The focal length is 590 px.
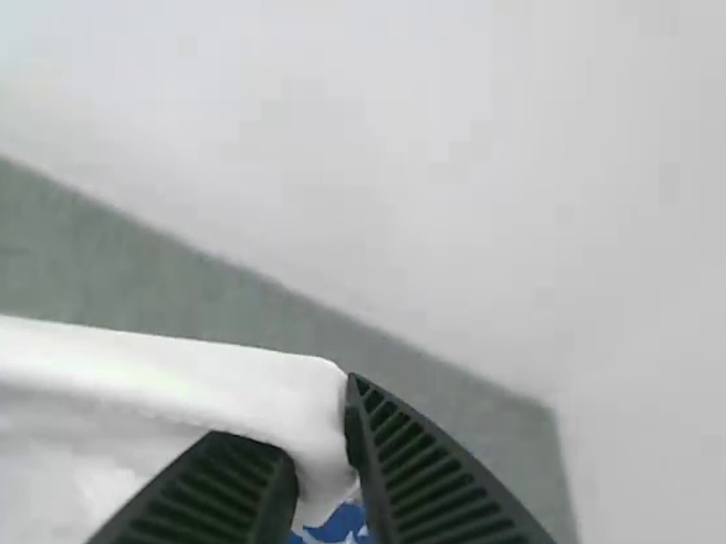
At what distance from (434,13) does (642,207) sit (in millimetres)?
241

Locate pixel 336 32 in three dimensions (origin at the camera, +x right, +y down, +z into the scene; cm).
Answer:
(-2.0, -17.7, 44.4)

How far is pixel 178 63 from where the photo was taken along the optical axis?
47.0 centimetres

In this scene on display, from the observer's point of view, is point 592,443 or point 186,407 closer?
point 186,407

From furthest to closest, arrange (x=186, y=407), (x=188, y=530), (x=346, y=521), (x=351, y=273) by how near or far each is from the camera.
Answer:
1. (x=351, y=273)
2. (x=346, y=521)
3. (x=186, y=407)
4. (x=188, y=530)

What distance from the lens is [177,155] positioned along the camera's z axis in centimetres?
52.1

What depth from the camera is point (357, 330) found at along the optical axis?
0.622 m

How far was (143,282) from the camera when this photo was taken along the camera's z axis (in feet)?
1.714

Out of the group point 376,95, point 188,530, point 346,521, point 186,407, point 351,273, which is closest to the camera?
point 188,530

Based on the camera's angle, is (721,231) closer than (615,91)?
No

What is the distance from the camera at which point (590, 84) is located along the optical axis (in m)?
0.441

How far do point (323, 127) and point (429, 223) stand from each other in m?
0.126

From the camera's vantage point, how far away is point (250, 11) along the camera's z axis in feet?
1.437

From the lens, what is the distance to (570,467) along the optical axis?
63.6 cm

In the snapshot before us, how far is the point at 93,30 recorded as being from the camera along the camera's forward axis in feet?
1.510

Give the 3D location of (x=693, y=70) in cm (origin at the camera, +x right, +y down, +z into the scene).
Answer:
(23.7, -14.5, 42.3)

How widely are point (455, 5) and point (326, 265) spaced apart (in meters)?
0.263

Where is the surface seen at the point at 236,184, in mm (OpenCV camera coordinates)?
(-113, -78, 532)

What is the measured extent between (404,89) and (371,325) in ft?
0.850

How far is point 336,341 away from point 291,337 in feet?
0.163

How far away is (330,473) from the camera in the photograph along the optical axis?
117mm

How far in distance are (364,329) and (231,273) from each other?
15.1 cm

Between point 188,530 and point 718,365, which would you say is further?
point 718,365
